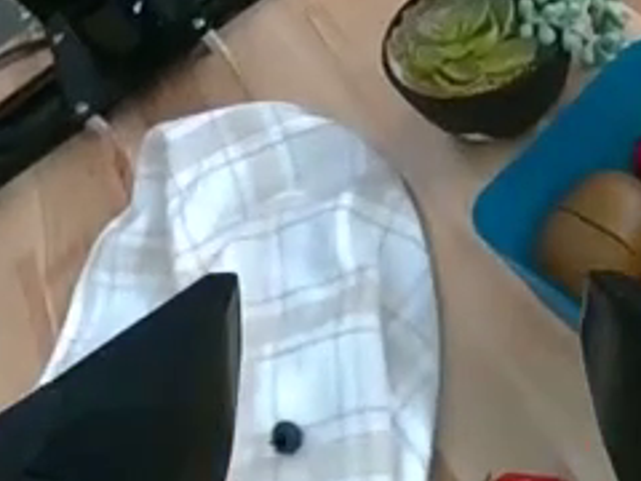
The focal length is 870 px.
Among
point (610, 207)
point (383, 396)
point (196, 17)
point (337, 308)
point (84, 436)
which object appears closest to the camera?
point (84, 436)

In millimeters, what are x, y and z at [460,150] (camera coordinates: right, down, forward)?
(79, -51, 487)

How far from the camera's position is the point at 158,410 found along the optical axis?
75 mm

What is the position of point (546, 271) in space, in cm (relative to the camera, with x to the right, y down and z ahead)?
(9.9, 1.3, 38.0)

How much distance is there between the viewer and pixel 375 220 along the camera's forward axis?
0.468 meters

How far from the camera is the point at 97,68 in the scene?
0.654 metres

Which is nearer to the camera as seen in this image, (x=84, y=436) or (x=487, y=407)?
(x=84, y=436)

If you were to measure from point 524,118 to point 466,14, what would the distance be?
2.56 inches

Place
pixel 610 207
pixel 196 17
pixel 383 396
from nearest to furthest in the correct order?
1. pixel 610 207
2. pixel 383 396
3. pixel 196 17

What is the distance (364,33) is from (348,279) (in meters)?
0.208

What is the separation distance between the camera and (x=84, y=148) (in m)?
0.653

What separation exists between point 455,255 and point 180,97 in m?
0.272

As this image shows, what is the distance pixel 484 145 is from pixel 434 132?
0.035 m

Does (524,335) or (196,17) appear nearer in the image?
(524,335)

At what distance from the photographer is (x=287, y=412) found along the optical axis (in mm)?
421

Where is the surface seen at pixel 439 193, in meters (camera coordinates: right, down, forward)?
(0.066, -0.026, 0.478)

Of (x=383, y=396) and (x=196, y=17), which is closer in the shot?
(x=383, y=396)

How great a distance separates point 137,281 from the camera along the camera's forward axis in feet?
1.762

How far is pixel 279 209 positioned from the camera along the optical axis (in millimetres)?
491

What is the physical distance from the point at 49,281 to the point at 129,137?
120 mm

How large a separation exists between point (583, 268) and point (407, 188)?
0.464 feet

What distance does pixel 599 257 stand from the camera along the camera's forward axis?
14.49 inches

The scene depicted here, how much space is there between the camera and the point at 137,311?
0.530 m
